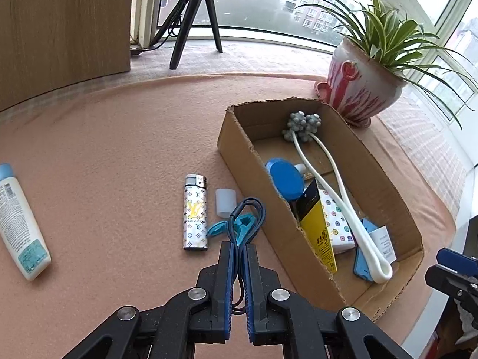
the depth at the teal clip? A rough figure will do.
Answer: 0.23 metres
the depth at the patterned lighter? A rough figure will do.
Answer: 0.22 metres
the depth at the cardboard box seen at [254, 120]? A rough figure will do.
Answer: 0.27 metres
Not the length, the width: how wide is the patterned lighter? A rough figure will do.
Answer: 0.02 metres
